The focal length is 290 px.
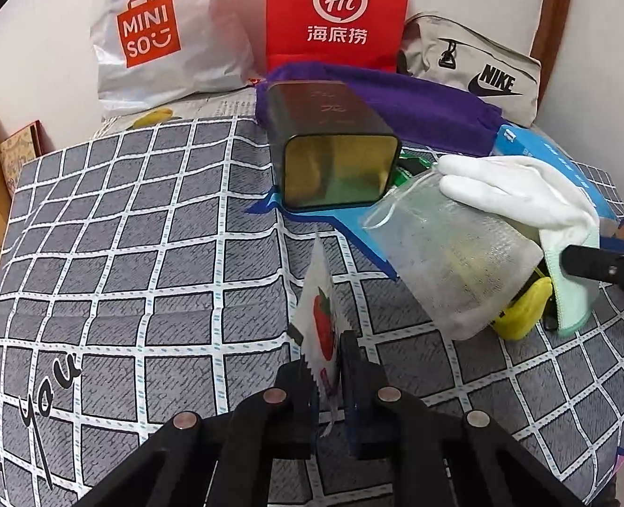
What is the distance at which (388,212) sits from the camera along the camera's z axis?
177 millimetres

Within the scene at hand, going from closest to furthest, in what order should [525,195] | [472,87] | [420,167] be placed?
[525,195]
[420,167]
[472,87]

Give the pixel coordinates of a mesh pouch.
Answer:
(451, 264)

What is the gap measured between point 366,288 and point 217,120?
0.756 ft

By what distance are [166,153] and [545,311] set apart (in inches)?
13.30

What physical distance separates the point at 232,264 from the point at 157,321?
0.181 feet

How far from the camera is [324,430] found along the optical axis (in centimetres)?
10.6

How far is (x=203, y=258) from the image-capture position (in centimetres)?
16.8

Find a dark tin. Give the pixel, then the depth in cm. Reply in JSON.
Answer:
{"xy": [334, 151], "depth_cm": 17.4}

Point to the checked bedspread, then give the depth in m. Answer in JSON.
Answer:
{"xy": [122, 268], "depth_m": 0.161}

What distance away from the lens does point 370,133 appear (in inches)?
6.66

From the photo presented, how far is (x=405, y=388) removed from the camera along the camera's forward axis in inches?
4.89

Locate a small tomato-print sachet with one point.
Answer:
(322, 315)

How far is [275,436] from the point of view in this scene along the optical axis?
66mm

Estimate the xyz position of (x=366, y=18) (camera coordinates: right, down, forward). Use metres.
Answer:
(0.081, -0.381, 0.345)

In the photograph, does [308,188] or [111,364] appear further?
[308,188]

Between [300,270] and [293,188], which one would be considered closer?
[300,270]

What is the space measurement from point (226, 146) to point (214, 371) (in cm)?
19.2

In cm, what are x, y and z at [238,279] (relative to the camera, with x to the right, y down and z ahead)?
(-4.1, 1.4, 15.9)

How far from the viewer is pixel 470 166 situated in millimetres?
164

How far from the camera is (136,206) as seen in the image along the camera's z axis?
7.89 inches
